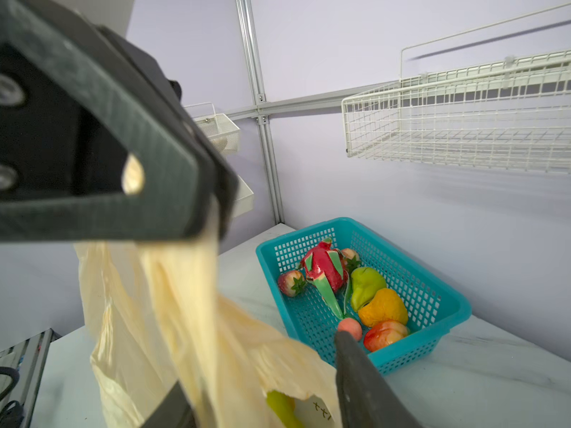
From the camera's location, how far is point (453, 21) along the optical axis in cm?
35.3

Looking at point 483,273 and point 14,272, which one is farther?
point 14,272

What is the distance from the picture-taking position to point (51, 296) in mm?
599

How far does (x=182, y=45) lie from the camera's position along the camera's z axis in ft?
2.051

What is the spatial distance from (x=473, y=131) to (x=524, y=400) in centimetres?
36.0

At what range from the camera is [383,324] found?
1.373ft

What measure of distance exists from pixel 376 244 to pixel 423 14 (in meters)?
0.389

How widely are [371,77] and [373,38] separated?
0.203 ft

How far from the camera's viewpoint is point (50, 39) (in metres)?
0.048

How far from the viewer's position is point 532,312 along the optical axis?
0.408 meters

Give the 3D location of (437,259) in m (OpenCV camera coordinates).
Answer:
(0.309, 0.086, 0.504)

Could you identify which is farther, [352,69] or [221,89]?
[221,89]

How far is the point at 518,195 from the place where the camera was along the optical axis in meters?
0.371

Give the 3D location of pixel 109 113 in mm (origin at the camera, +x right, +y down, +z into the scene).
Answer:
(-37, -20, 49)

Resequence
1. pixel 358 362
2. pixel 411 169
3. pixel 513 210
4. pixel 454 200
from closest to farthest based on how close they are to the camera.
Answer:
pixel 358 362
pixel 513 210
pixel 454 200
pixel 411 169

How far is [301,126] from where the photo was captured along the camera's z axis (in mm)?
694

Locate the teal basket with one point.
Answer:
(439, 296)

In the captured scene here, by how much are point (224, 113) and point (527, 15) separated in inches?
25.43

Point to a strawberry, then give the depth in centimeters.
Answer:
[289,284], 54.5 centimeters

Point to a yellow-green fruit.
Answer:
[280, 406]
